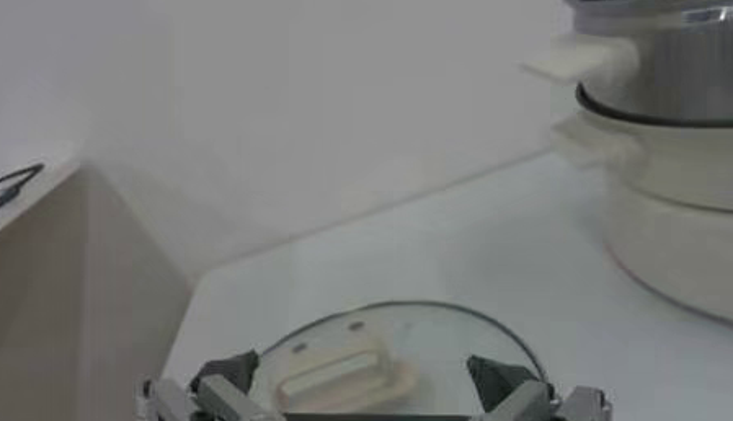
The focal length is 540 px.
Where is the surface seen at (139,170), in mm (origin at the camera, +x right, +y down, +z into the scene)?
(-293, -51, 680)

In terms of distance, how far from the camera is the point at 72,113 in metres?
0.65

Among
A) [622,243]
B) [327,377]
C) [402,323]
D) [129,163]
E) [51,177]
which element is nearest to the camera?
[327,377]

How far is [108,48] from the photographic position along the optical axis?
2.043 feet

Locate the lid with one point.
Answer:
[382, 338]

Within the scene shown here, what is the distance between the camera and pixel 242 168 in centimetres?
68.9

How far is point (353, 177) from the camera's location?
702 millimetres

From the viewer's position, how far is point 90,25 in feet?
2.00

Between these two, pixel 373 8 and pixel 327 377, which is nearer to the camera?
pixel 327 377

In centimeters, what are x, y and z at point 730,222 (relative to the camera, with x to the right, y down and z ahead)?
(21.8, 0.8, 32.8)

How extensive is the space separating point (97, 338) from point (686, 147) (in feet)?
2.53

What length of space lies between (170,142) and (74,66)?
139 mm

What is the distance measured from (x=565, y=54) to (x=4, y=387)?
0.89 m

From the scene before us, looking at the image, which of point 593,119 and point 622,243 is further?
point 622,243

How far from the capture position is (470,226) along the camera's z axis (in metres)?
0.60

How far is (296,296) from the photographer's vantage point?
0.59 metres

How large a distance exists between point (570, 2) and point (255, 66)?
379 mm

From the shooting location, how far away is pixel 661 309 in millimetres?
402
